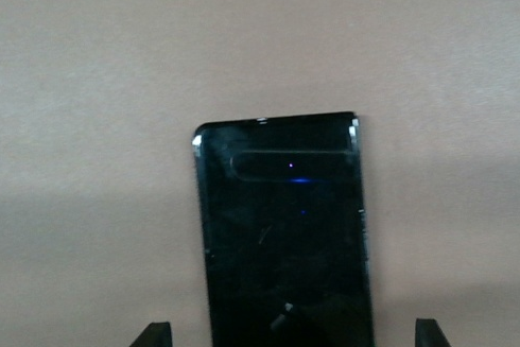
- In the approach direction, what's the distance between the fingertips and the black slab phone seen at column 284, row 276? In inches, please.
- 0.7 inches from the fingertips.
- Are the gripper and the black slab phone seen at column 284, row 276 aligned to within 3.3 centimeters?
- Yes
